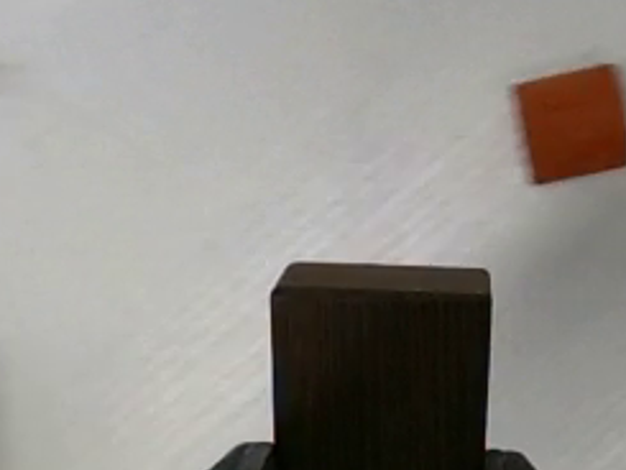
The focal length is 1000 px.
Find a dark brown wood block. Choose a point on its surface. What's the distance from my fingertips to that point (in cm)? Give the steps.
Where the fingertips would meet: pixel (382, 469), depth: about 14.9 cm
Dark brown wood block: pixel (381, 351), depth: about 13.3 cm
Forward = object depth - fingertip depth = 13.3 - 14.9 = -1.6 cm
Right of the fingertips: about 0.1 cm
Down from the fingertips: about -1.7 cm
Straight-line distance = sqrt(forward^2 + right^2 + down^2) = sqrt((-1.6)^2 + 0.1^2 + (-1.7)^2) = 2.3 cm
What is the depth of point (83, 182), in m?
0.30
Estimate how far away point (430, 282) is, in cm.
13.5
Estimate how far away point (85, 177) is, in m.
0.30
